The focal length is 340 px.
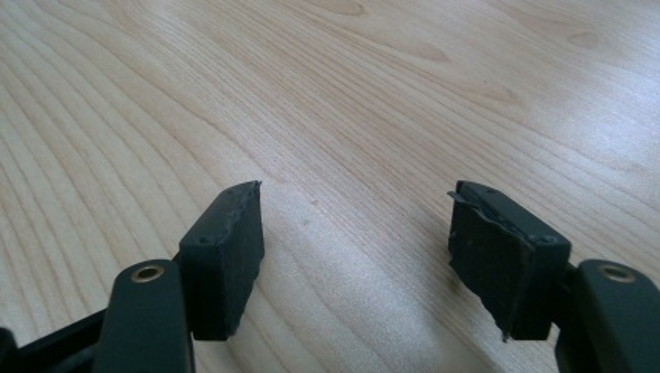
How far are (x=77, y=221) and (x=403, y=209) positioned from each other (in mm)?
110

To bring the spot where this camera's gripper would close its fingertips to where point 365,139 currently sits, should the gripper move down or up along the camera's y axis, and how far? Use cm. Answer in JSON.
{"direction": "up", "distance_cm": 2.5}

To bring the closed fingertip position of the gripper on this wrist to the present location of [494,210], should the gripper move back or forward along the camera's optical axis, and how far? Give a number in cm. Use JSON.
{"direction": "back", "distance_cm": 3.7}

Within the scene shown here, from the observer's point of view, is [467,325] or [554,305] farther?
[467,325]

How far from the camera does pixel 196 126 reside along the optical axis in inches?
5.25

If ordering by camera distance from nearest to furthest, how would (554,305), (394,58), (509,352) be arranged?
(554,305) < (509,352) < (394,58)

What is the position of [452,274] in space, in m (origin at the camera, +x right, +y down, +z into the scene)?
(0.038, 0.027, 0.103)

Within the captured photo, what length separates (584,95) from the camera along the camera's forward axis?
141 millimetres

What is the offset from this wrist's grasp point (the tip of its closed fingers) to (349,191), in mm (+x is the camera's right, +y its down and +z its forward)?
(-2, -5, 6)

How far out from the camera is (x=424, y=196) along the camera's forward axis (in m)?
0.12

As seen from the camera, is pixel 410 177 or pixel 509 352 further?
pixel 410 177

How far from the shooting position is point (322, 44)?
0.16m

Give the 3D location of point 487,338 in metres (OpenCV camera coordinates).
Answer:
(0.044, 0.043, 0.094)

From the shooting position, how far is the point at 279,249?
108 millimetres

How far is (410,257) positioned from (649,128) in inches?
4.44

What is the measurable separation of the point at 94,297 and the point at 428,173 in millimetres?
114

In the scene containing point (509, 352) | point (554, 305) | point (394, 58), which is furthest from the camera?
point (394, 58)

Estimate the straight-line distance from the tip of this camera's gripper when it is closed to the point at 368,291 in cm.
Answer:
2.8

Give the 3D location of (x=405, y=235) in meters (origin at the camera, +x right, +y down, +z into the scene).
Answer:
(0.025, 0.016, 0.110)

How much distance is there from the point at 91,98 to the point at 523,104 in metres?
0.18

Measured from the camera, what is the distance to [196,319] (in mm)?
66

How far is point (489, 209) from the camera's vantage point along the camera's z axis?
0.08m

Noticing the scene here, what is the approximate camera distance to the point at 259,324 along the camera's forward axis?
0.316ft

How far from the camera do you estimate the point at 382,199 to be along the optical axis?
0.382 feet

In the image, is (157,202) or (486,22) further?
(486,22)

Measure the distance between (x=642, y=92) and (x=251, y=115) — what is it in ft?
0.54
